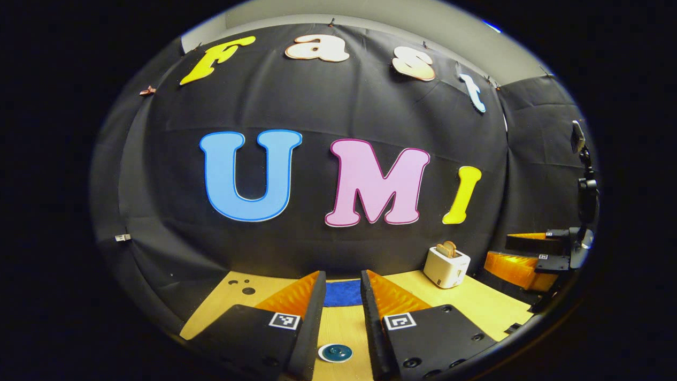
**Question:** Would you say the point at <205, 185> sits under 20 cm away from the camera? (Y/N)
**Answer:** N

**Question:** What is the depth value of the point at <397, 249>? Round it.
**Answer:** The camera is 61 cm from the point at <397, 249>.

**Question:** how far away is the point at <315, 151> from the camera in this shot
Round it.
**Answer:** Somewhere near 50 cm.

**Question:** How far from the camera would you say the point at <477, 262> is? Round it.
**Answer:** Depth: 67 cm.

